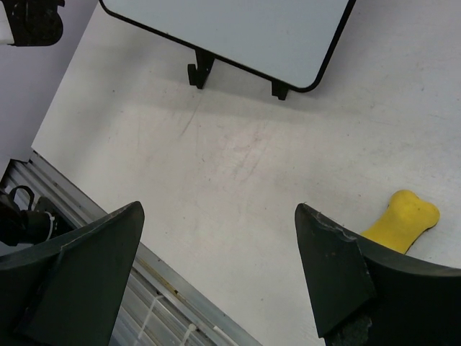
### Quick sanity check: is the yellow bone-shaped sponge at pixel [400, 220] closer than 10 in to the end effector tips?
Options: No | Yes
Yes

